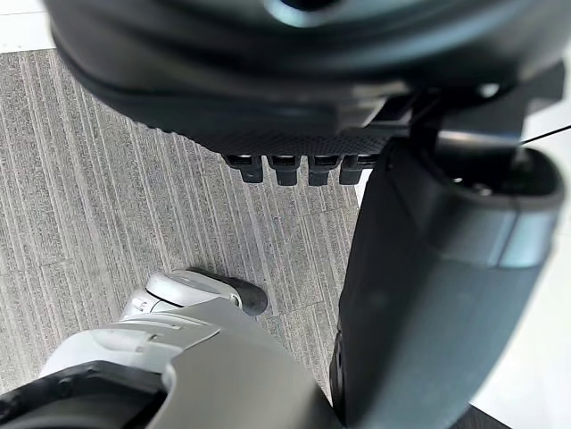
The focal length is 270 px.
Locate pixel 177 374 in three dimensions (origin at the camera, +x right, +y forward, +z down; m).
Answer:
(-0.036, 0.080, 0.044)

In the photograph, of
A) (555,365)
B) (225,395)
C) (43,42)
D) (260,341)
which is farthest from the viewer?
(43,42)

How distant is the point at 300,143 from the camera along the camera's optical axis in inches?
2.97

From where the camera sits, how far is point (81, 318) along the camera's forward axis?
1.825ft

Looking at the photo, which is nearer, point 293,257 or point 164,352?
point 164,352

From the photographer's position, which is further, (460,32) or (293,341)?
(293,341)

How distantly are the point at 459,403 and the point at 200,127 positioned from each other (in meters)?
0.086

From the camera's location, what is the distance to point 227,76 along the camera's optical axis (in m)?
0.049

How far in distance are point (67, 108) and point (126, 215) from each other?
0.804ft

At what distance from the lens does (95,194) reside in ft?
1.838

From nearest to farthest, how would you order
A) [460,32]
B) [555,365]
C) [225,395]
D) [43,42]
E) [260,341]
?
[460,32] < [225,395] < [260,341] < [555,365] < [43,42]

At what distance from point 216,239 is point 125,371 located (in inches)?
22.39

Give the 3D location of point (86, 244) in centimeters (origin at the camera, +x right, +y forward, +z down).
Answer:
(-44.7, 56.1, 3.7)

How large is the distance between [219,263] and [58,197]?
35.2cm

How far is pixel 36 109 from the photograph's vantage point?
529mm

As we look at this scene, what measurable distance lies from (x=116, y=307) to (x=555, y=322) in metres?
0.758

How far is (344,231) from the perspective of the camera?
71.3 centimetres

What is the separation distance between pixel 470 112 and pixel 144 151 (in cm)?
66.6

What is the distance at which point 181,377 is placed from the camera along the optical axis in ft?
0.261

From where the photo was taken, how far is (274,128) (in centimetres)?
6.4

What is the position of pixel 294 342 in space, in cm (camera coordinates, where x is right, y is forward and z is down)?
(-0.9, 66.7, 28.9)

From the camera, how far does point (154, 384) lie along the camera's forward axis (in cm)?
7.7

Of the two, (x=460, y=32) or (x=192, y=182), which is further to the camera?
(x=192, y=182)
